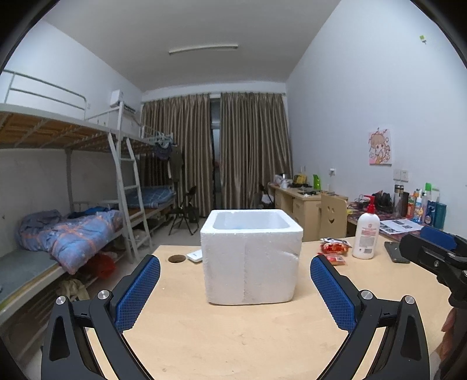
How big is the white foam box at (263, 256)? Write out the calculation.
Actual size ~ 15.9 cm
Opposite edges: (202, 257), (299, 256)
Size in the image = sqrt((299 - 202)**2 + (257 - 256)**2) = 97 px
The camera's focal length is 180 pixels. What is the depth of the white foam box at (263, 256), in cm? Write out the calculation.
Distance from the camera = focal length * actual size / size in the image = 180 * 15.9 / 97 = 29.5 cm
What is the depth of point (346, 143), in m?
1.545
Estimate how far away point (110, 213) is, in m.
1.248
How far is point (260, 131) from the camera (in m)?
3.328
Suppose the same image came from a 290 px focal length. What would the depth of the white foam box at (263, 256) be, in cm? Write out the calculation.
Distance from the camera = focal length * actual size / size in the image = 290 * 15.9 / 97 = 47.5 cm
